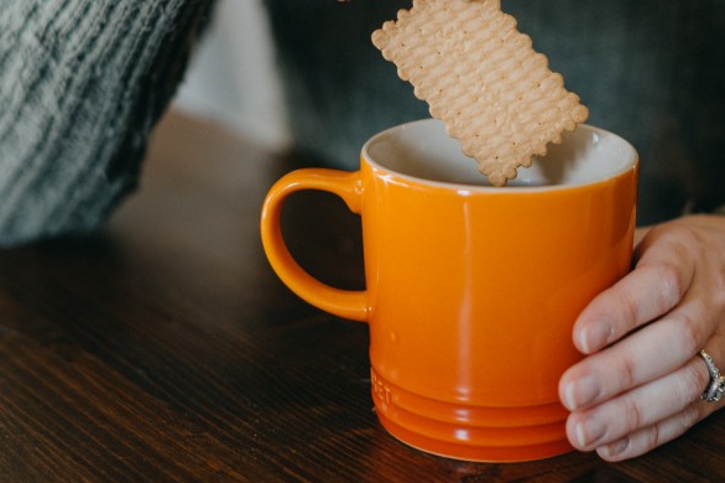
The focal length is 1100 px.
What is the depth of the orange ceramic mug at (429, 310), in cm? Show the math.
Opposite edges: (261, 242), (634, 242)
Actual size ≈ 16.4 cm
Size in the image = 634 - 261 = 373 px
Distance from the camera = focal length * actual size / size in the image = 1100 * 16.4 / 373 = 48.4 cm
